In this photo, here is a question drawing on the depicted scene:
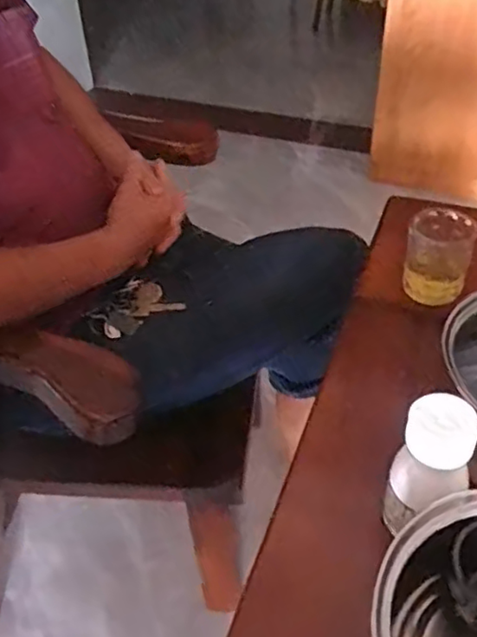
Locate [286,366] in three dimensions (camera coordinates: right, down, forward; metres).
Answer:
(0.067, 0.067, 0.893)

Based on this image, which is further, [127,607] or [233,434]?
[127,607]

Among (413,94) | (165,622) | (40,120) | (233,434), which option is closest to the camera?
(40,120)

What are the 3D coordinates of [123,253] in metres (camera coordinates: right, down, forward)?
(-0.141, -0.080, 0.768)

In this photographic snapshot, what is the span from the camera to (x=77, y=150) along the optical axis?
2.572ft

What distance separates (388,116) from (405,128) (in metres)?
0.070

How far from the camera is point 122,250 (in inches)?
30.24

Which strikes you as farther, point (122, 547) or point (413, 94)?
point (413, 94)

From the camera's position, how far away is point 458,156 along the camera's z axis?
2.022 meters

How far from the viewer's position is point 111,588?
124.7cm

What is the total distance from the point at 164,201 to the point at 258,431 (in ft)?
1.143

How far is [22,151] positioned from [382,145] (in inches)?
63.54

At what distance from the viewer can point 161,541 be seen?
49.49 inches

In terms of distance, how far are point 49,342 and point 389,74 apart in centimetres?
167.8

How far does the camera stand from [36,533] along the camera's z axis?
1257mm

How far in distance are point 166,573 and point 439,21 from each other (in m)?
1.632

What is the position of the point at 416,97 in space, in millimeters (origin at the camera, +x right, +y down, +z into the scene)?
(565, -700, 1970)

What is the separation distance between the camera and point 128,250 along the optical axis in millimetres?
773

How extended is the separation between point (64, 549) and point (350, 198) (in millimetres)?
1486

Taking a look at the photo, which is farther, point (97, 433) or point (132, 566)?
point (132, 566)

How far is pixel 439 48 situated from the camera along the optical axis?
6.089 feet

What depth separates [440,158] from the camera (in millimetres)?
2054

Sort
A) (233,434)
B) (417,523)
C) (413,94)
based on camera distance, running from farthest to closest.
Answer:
(413,94) > (233,434) > (417,523)
